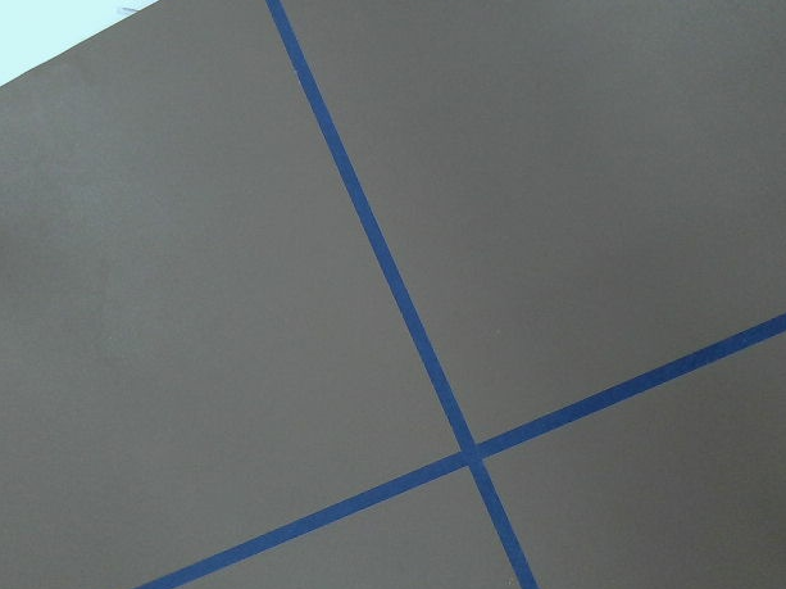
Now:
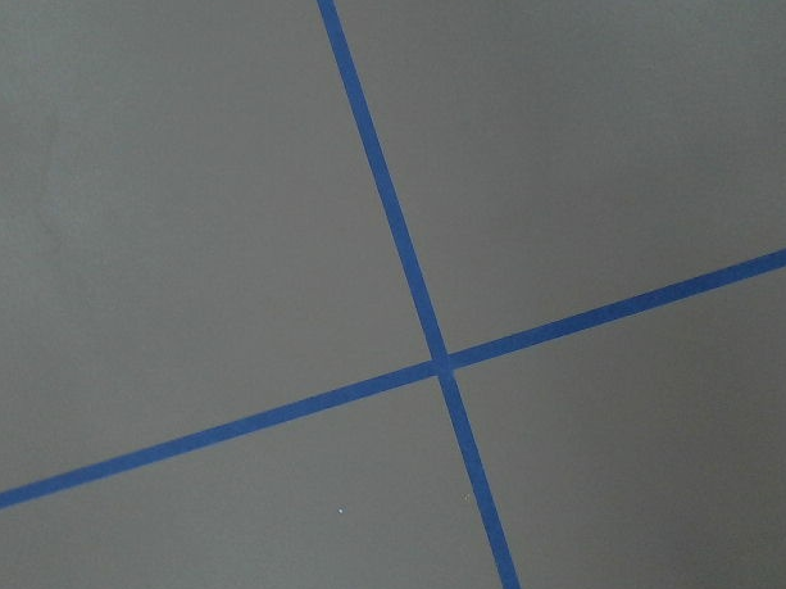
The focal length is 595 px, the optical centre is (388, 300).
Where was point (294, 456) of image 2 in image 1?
[344, 553]
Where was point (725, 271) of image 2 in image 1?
[729, 340]
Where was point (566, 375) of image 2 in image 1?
[589, 454]
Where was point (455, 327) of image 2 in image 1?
[479, 419]
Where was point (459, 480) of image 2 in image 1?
[501, 565]
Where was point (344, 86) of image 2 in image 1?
[353, 211]
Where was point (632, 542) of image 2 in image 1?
out of view
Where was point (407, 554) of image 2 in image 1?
out of view
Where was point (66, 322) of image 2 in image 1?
[132, 448]
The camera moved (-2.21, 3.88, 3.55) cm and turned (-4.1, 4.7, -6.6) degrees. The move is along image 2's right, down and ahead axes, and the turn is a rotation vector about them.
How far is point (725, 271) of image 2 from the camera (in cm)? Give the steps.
In image 1: (729, 340)
Lens distortion: small
Without the rotation = (729, 340) rotated by (4.1, -4.7, 6.6) degrees = (662, 331)
Disparity in x = 662 − 725 = -63 px
Pixels from centre = 662 − 388 = 274 px
Depth = (focal length × move right − pixels from centre × move ahead) / disparity = (595 × (-2.21) − 274 × 3.55) / (-63) = (-1314.95 − 972.7) / (-63) = -2287.65 / (-63) = 36.3 cm
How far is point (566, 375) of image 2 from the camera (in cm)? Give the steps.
In image 1: (589, 454)
Lens distortion: small
Without the rotation = (589, 454) rotated by (4.1, -4.7, 6.6) degrees = (518, 425)
Disparity in y = 425 − 375 = 50 px
Pixels from centre = 425 − 300 = 125 px
Depth = (focal length × move down − pixels from centre × move ahead) / disparity = (595 × 3.88 − 125 × 3.55) / 50 = (2308.6 − 443.75) / 50 = 1864.85 / 50 = 37.3 cm
